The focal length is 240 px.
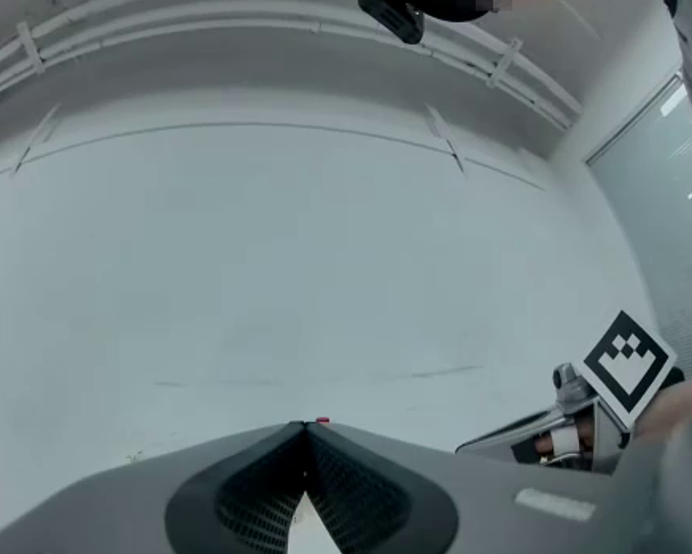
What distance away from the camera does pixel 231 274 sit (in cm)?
63.7

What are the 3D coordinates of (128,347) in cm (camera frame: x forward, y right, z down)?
(45.8, -57.6, 17.6)

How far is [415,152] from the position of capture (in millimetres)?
1162

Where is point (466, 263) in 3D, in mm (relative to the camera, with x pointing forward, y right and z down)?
(932, 475, -60)

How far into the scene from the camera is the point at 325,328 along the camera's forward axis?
25.70 inches

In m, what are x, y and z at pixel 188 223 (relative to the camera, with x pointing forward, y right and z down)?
(0.663, -0.492, -0.186)

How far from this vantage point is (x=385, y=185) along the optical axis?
976 mm

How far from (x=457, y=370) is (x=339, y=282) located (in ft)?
1.550

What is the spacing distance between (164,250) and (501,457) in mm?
859

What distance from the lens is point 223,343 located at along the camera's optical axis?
55.1 centimetres

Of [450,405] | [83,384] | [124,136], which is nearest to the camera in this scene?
[83,384]

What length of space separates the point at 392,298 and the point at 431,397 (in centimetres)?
32.4

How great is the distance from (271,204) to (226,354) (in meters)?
0.508

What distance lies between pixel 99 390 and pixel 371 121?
5.150 feet

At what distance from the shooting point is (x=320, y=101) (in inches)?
46.11

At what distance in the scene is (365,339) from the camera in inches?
26.55

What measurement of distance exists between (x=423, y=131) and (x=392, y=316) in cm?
116.8

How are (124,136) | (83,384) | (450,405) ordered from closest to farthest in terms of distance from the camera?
(83,384)
(450,405)
(124,136)

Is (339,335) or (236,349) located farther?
(339,335)

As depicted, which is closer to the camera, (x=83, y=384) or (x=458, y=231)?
(x=83, y=384)

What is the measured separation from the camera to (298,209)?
0.799 m

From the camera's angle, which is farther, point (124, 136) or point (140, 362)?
point (124, 136)

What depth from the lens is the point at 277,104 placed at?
106.4cm
